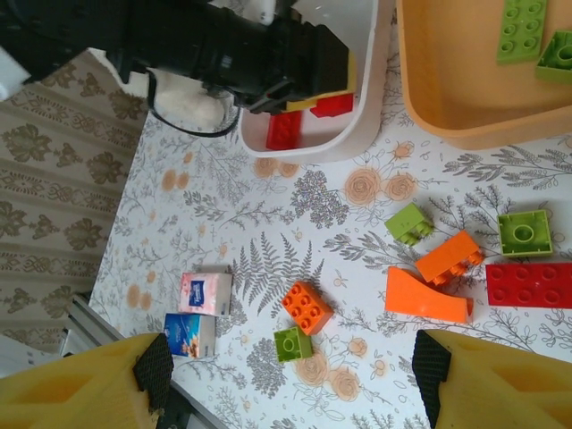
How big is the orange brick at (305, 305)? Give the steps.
Physical size ≈ 5.0 cm
Edges: (290, 288), (322, 326)
Size in the image = √((322 - 290)² + (326 - 288)²) = 50 px
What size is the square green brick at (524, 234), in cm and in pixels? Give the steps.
Physical size ≈ 3.2 cm
Edges: (522, 213), (527, 255)
Size in the image = √((527 - 522)² + (255 - 213)²) = 42 px
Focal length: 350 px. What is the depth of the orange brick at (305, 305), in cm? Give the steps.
Depth = focal length · physical size / size in the image = 350 · 5.0 / 50 = 35.0 cm
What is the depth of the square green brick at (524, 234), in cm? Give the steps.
Depth = focal length · physical size / size in the image = 350 · 3.2 / 42 = 26.7 cm
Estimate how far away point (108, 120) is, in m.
0.70
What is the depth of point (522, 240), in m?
0.26
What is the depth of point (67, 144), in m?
0.65
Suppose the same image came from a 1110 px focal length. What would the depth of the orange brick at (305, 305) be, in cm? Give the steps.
Depth = focal length · physical size / size in the image = 1110 · 5.0 / 50 = 111.0 cm
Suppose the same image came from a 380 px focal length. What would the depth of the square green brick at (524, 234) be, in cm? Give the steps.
Depth = focal length · physical size / size in the image = 380 · 3.2 / 42 = 29.0 cm
